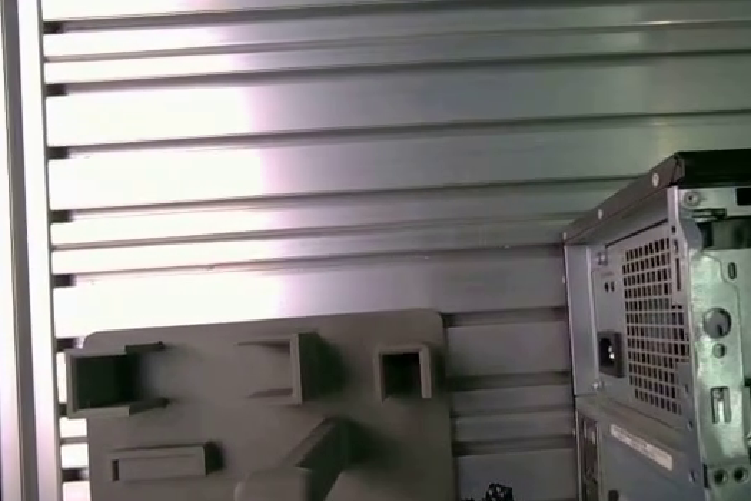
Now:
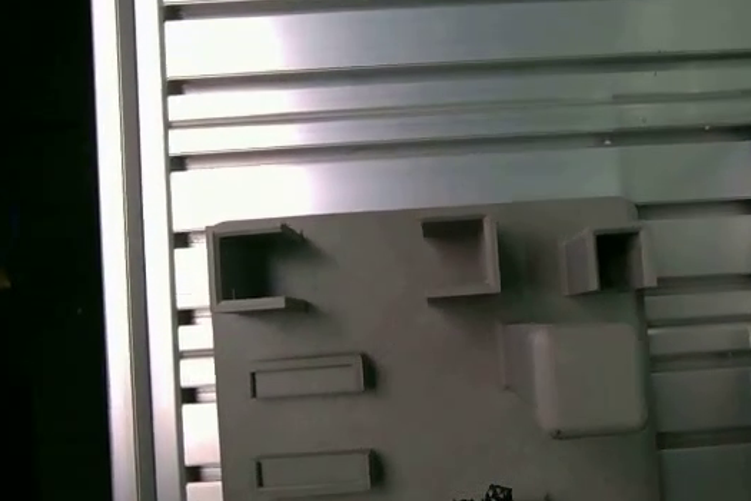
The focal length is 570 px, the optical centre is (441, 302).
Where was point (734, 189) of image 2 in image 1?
[529, 300]
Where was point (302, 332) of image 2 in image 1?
[160, 424]
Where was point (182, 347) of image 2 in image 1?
[63, 434]
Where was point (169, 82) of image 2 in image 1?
[53, 211]
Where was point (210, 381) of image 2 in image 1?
[85, 464]
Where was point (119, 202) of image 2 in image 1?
[11, 313]
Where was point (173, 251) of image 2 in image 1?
[56, 354]
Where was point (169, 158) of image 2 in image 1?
[53, 276]
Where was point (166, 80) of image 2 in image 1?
[50, 210]
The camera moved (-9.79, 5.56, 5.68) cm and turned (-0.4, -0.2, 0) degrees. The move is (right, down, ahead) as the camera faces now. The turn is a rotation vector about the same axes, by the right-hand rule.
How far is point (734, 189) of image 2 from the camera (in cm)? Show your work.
In image 1: (529, 300)
Lens distortion: small
With the camera's turn undone = (529, 300) rotated by (0.4, 0.2, 0) degrees = (531, 296)
Disparity in x = 531 - 734 = -203 px
Pixels from centre = 531 - 441 = 90 px
Depth = (focal length * move right - pixels from centre * move ahead) / disparity = (570 * (-9.79) - 90 * 5.68) / (-203) = (-5580.3 - 511.2) / (-203) = -6091.5 / (-203) = 30.0 cm
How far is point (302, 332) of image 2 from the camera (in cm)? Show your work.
In image 1: (160, 424)
Lens distortion: small
With the camera's turn undone = (160, 424) rotated by (0.4, 0.2, 0) degrees = (163, 420)
Disparity in x = 163 - 302 = -139 px
Pixels from centre = 163 - 441 = -278 px
Depth = (focal length * move right - pixels from centre * move ahead) / disparity = (570 * (-9.79) - (-278) * 5.68) / (-139) = (-5580.3 - (-1579.04)) / (-139) = -4001.26 / (-139) = 28.8 cm
